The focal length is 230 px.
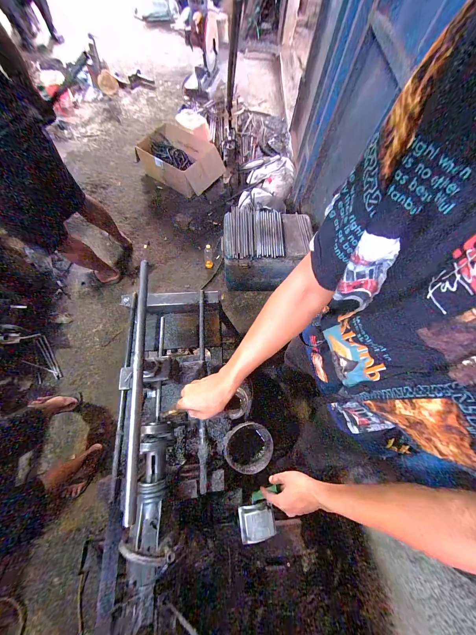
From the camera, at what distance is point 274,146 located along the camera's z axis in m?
2.132

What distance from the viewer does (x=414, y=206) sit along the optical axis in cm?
18.4

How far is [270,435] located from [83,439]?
110.5 cm

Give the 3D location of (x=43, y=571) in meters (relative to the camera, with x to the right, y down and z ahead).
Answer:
(-0.868, 1.135, 1.013)

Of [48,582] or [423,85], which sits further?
[48,582]

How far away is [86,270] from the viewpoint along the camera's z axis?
1.612 m

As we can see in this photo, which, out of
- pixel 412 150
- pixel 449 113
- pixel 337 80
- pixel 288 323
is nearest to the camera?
pixel 449 113

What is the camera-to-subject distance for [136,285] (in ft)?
5.549

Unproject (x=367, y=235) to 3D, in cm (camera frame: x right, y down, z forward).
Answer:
(13.1, -8.3, 22.9)

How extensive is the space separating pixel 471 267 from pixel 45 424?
5.314 feet

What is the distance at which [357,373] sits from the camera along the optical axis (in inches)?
12.87

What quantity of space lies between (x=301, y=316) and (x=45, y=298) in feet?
5.640

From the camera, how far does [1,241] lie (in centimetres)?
135.4

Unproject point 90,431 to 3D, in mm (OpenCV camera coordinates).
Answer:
(-785, 604, 1207)

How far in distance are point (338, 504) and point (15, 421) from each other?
1456 mm

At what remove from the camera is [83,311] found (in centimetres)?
146.6

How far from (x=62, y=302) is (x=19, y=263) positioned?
0.345m

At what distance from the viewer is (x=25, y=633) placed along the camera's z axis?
3.078ft

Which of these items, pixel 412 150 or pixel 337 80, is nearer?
pixel 412 150

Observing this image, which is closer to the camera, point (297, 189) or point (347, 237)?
point (347, 237)

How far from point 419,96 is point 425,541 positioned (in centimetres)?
47.1

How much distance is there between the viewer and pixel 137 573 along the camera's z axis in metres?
0.414

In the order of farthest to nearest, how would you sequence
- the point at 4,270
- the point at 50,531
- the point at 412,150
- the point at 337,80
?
the point at 4,270
the point at 50,531
the point at 337,80
the point at 412,150
